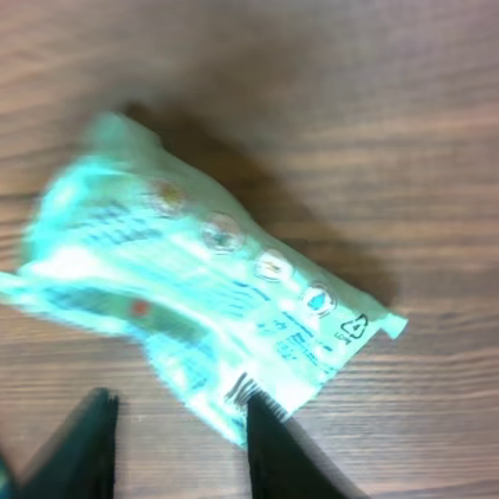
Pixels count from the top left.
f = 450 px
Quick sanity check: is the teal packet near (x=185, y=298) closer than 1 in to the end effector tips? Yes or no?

no

